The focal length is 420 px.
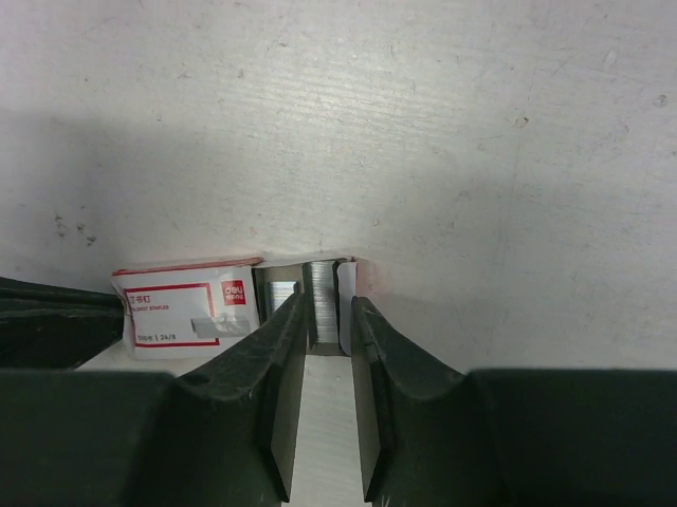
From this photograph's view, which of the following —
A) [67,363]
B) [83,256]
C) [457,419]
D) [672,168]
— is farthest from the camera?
[83,256]

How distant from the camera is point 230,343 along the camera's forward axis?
0.570ft

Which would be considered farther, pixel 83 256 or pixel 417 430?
pixel 83 256

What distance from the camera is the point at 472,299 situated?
0.521ft

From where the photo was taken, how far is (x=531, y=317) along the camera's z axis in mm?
155

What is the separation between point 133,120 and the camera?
173 millimetres

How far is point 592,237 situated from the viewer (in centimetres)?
14.6

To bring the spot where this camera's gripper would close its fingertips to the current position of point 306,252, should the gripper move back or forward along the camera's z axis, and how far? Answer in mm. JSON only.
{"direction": "forward", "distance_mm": 19}

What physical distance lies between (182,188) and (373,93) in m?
0.087

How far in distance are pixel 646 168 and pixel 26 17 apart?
248 mm

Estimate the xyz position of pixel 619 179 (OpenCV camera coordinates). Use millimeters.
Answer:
(97, -25, 141)

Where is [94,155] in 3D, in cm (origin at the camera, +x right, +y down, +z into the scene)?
(-10.5, -4.2, 17.9)

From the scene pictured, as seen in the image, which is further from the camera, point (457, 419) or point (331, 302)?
point (331, 302)

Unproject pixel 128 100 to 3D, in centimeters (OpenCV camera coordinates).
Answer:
(-8.6, -6.3, 17.1)

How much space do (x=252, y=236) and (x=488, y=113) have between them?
10.1 centimetres

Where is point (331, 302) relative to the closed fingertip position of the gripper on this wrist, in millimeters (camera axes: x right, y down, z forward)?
(1, 1, 18)

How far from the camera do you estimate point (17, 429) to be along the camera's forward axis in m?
0.031

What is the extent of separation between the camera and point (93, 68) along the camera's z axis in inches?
6.76

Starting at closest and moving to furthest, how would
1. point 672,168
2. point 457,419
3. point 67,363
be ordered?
point 457,419, point 672,168, point 67,363

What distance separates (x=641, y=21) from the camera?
132 mm

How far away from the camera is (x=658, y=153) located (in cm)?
13.7

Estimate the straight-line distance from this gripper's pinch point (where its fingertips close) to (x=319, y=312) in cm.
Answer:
2.0

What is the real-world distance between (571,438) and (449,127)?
0.134 meters

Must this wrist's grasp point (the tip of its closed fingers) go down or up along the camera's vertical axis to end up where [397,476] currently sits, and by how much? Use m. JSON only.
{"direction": "down", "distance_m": 0.017}

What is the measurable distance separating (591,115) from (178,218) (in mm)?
161

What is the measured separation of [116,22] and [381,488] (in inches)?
7.47

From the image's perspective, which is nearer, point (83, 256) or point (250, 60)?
point (250, 60)
